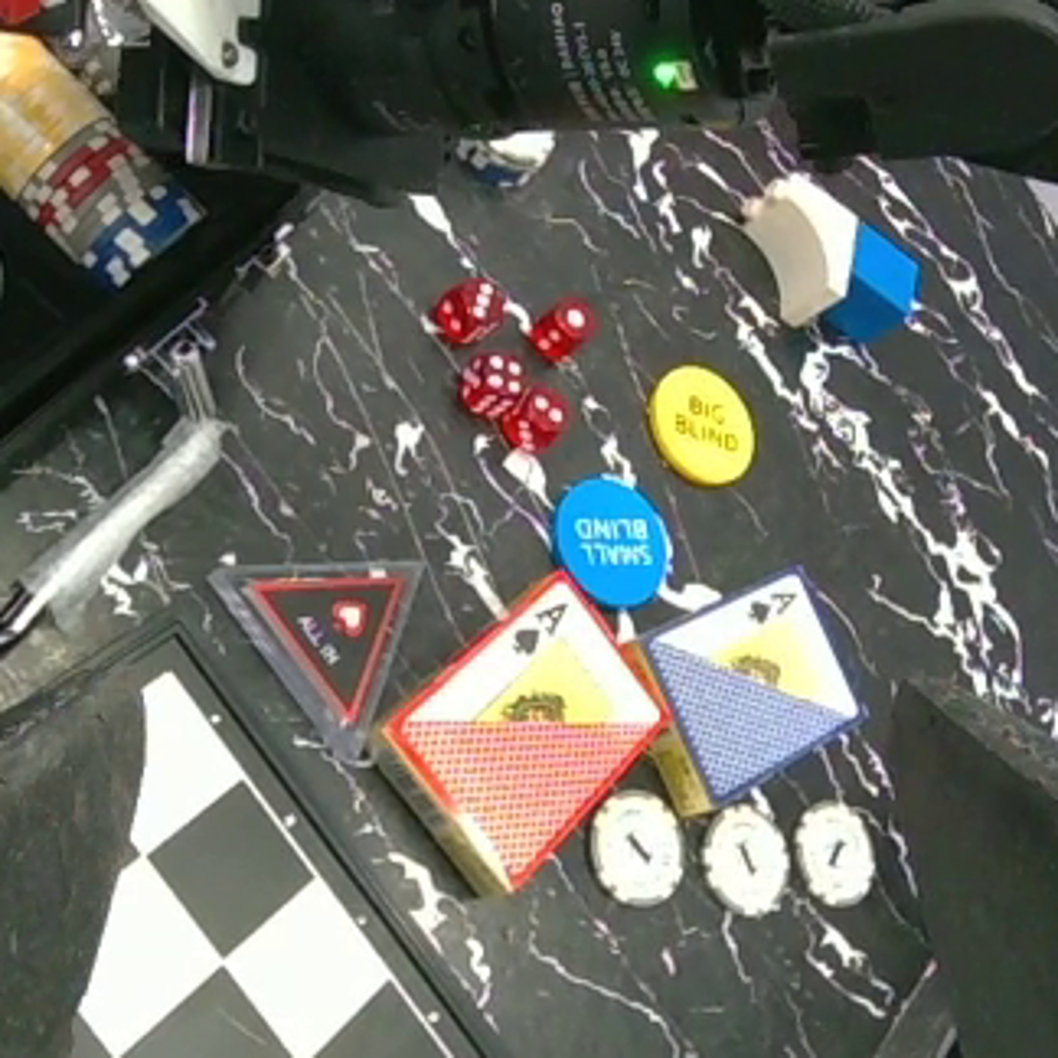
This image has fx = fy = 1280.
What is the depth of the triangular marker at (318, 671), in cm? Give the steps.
Physical size ≈ 5.3 cm
Endpoints: (316, 565), (320, 731)
Size in the image = √((320 - 316)² + (731 - 565)²) = 166 px
Distance from the camera = focal length × physical size / size in the image = 1280 × 5.3 / 166 = 40.9 cm
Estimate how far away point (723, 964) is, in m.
0.452
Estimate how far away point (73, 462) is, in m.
0.381
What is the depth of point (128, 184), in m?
0.365
